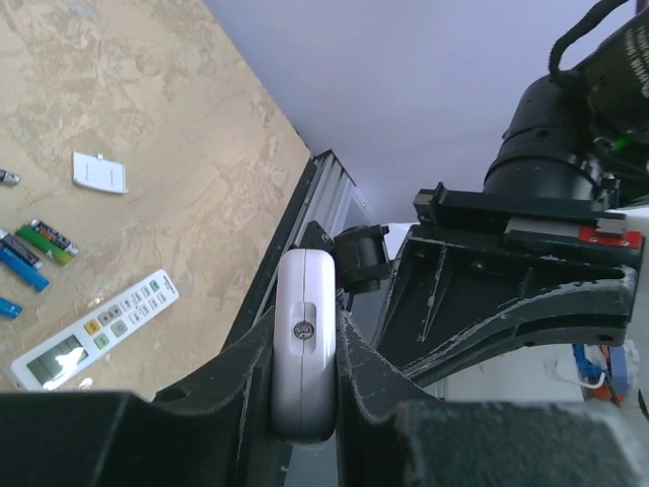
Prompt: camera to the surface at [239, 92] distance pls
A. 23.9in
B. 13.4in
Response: A

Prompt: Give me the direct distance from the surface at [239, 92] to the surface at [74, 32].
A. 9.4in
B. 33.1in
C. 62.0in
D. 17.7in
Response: A

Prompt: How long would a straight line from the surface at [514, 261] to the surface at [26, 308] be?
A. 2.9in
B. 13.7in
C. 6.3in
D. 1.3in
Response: B

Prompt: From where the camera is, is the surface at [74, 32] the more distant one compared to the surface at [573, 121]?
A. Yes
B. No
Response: A

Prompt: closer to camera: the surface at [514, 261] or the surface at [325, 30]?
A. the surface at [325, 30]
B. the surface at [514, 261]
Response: B

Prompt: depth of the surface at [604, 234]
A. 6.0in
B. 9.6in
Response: A

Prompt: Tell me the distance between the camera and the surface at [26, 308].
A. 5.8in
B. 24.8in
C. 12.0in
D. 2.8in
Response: C

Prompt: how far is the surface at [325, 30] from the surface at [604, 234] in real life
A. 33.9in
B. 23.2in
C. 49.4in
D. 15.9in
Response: B

